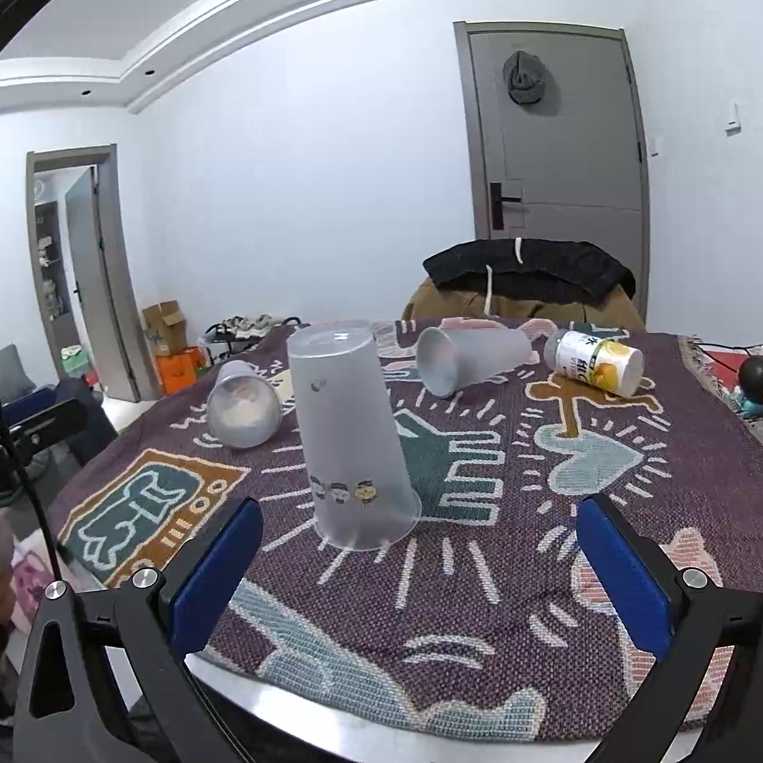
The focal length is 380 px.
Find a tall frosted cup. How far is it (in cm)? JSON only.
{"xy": [352, 440], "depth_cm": 23.0}
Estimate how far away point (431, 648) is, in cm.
17.9
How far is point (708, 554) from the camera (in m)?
0.19
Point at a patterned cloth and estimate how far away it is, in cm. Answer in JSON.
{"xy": [535, 556], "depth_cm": 23.3}
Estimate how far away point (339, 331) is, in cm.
23.7
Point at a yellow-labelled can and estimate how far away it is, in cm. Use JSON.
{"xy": [596, 361], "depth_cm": 42.2}
